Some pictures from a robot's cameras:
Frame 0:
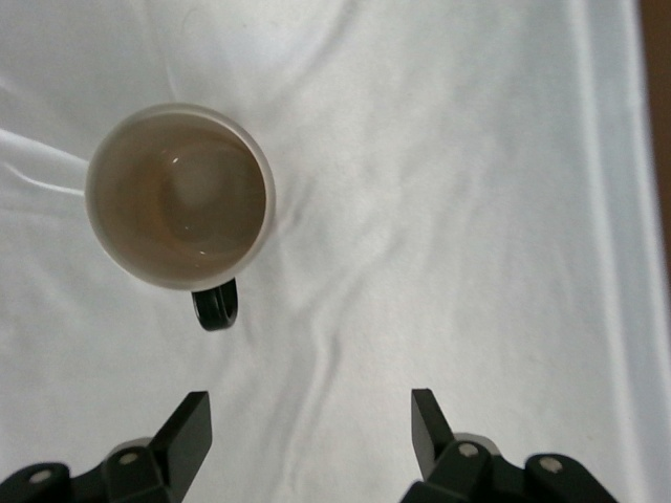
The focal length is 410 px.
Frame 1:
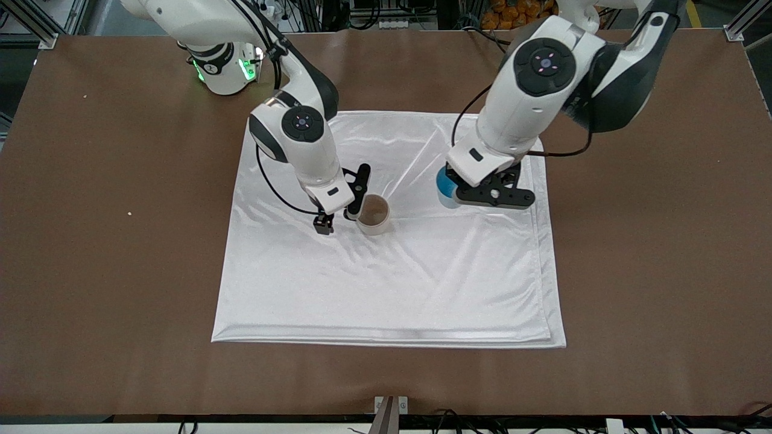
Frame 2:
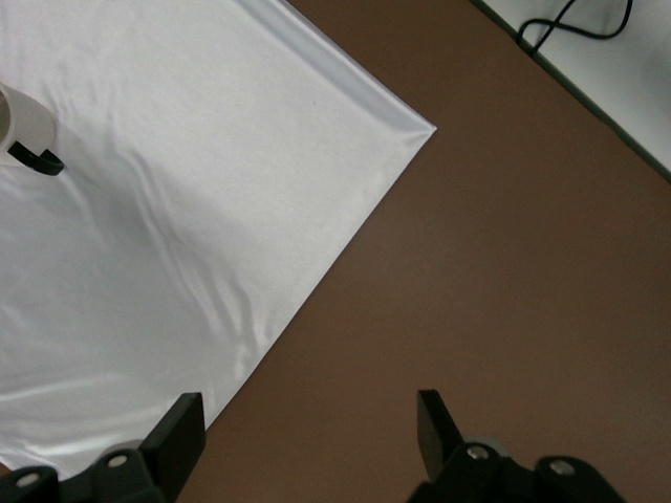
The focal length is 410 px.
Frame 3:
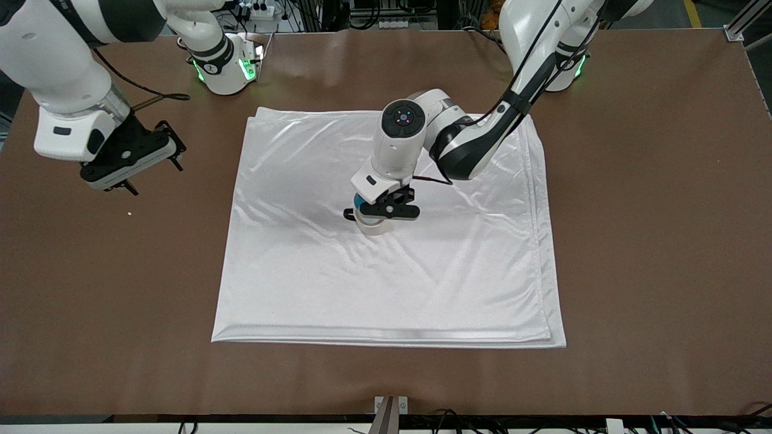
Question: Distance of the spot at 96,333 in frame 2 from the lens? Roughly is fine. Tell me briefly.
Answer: 52 cm.

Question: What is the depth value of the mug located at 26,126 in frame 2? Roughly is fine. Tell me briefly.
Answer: Depth: 44 cm.

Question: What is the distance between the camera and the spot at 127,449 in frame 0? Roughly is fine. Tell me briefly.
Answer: Roughly 11 cm from the viewpoint.

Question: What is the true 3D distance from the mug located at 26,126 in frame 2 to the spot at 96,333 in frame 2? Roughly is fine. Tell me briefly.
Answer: Somewhere around 26 cm.

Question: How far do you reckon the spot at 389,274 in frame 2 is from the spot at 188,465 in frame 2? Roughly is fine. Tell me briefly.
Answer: Roughly 45 cm.

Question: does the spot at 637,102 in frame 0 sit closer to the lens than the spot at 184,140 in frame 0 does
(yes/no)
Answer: no

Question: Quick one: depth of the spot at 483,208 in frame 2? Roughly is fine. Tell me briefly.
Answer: Looks like 57 cm.

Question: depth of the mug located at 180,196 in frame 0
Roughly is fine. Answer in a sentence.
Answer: The camera is 28 cm from the mug located at 180,196 in frame 0.

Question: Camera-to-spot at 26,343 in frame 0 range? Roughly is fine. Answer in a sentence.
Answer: That's 28 cm.

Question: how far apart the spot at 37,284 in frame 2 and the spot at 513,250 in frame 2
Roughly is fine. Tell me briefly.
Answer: Best guess: 64 cm.

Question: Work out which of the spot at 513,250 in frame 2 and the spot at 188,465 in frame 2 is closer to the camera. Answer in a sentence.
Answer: The spot at 188,465 in frame 2 is closer.

